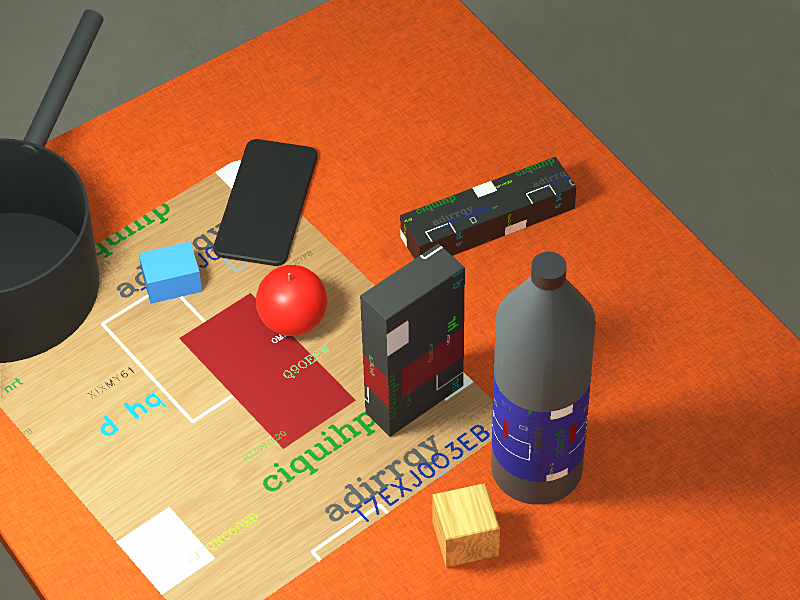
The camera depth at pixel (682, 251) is 2.36 m.
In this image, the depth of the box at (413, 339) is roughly 2.13 m.
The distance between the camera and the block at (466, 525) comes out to 2.10 m.
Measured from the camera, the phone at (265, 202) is 2.39 m away.
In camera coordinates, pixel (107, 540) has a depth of 2.16 m.
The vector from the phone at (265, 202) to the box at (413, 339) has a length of 0.34 m.
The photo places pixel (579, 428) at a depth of 2.10 m.
